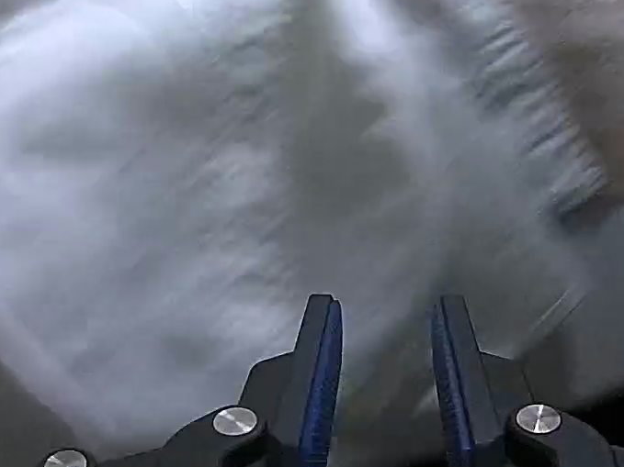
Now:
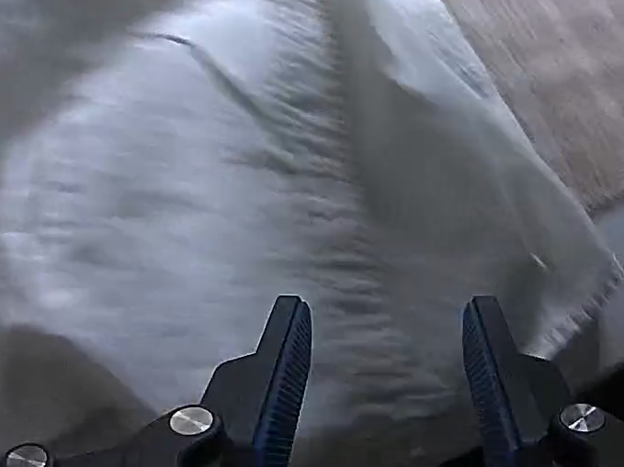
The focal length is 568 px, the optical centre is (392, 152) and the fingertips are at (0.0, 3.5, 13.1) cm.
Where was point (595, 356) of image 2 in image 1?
[566, 361]
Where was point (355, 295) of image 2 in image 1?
[267, 270]
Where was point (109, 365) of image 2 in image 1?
out of view
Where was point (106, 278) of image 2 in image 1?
out of view
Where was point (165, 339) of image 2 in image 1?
[52, 290]
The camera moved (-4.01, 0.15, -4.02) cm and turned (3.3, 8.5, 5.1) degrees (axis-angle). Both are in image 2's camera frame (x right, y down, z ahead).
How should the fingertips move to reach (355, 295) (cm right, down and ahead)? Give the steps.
In image 1: (267, 270)
Lens distortion: small
With the camera's turn undone = (267, 270) rotated by (-3.3, -8.5, -5.1) degrees = (186, 326)
Shift in x = 186 - 355 = -169 px
Pixels from centre = 186 - 392 = -206 px
Depth = (focal length * move right - pixels from centre * move ahead) / shift = (568 * (-4.01) - (-206) * (-4.02)) / (-169) = (-2277.68 - 828.12) / (-169) = -3105.8 / (-169) = 18.4 cm
Right of the camera ≈ -1.2 cm
Down from the camera ≈ 4.8 cm
Offset = (right, down, depth) - fingertips = (-1.2, 4.8, 18.4) - (0.0, 3.5, 13.1) = (-1.2, 1.3, 5.3) cm
Between the fingers? no
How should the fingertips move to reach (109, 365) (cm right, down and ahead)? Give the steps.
In image 1: out of view, so can't triangulate
Estimated depth ≈ 14.9 cm
Right of the camera ≈ -8.6 cm
Down from the camera ≈ 6.5 cm
Offset = (right, down, depth) - fingertips = (-8.6, 6.5, 14.9) - (0.0, 3.5, 13.1) = (-8.6, 3.0, 1.8) cm
Between the fingers? no
